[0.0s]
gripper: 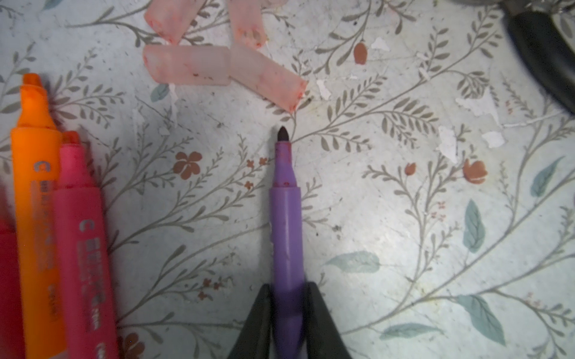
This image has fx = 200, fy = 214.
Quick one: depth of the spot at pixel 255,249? ~9.7 centimetres
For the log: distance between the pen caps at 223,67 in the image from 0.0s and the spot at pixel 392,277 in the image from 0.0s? ~12.2 centimetres
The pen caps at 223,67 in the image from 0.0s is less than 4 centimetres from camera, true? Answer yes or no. No
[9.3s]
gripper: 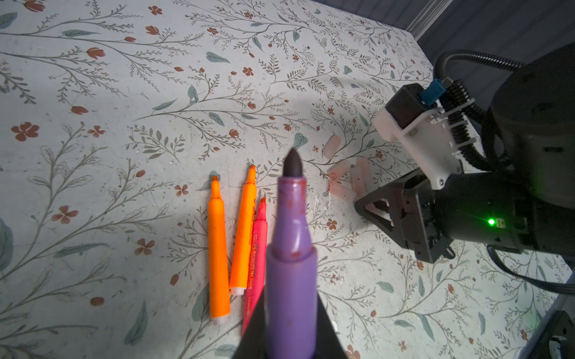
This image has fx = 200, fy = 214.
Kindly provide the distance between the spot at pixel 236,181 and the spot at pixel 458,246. ~35.3 centimetres
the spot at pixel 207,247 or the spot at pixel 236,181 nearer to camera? The spot at pixel 207,247
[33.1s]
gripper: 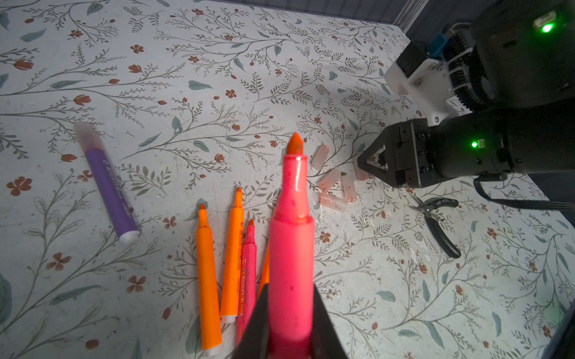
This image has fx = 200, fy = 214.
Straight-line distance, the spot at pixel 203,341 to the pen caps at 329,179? ~21.0 centimetres
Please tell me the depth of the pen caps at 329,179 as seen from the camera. ~27.8 centimetres
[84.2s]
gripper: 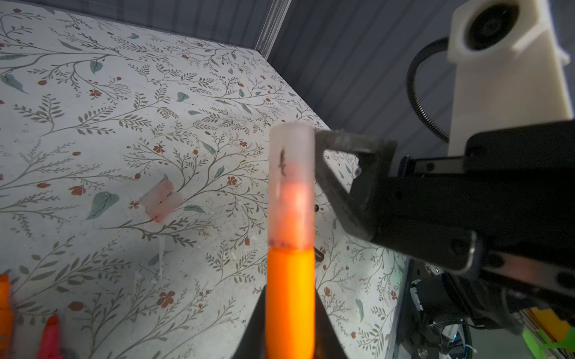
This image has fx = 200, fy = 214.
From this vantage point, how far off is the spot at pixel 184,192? ~26.1 centimetres
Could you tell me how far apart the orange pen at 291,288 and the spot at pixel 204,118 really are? ~36.3 centimetres
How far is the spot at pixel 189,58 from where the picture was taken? ~44.7 centimetres
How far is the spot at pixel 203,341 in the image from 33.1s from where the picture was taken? ~16.1 centimetres
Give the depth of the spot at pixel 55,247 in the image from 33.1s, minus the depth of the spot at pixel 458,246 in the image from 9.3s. -15.1 centimetres
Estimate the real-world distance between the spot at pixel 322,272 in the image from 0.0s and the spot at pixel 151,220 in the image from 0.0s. ~8.6 centimetres
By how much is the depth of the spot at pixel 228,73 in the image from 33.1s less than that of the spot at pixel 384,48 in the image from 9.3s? 19.7 centimetres
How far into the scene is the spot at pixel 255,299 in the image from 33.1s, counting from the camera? ~18.6 centimetres
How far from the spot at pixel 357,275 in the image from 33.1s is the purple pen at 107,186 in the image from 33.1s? ~27.2 centimetres
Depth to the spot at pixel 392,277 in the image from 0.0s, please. ~9.7 centimetres
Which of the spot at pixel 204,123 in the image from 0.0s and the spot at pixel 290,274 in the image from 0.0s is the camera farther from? The spot at pixel 204,123 in the image from 0.0s
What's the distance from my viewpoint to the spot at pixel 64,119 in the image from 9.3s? ~18.1 centimetres
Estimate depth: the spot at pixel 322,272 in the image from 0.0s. ~9.7 centimetres
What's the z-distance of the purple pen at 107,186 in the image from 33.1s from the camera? ~18.8 centimetres
